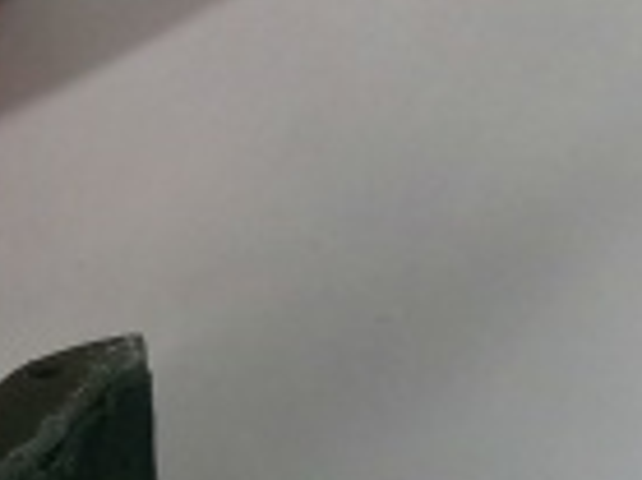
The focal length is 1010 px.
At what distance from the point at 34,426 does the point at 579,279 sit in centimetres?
9.3

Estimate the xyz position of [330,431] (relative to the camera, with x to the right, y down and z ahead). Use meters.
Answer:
(0.002, 0.026, 0.136)

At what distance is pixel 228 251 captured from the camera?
15.4cm

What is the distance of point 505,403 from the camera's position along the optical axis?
5.42 inches

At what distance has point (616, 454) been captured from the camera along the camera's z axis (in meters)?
0.133

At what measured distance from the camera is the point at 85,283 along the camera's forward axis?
0.152 m

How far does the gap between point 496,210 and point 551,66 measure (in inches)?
1.34

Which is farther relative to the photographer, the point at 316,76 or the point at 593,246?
the point at 316,76

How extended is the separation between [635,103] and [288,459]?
8.7 cm

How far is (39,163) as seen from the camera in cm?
16.6

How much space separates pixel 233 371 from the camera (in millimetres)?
142

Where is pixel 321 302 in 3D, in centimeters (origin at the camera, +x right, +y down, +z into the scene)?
(0.0, 0.9, 14.9)

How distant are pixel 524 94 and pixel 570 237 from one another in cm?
3.1

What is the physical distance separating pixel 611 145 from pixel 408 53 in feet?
0.129

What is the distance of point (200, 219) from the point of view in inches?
6.23

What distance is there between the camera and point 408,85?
0.174m

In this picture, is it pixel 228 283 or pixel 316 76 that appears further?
pixel 316 76

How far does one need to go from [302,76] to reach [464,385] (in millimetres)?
64

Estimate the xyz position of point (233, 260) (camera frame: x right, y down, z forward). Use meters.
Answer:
(-0.012, 0.003, 0.154)

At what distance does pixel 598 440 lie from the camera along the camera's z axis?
5.27 inches
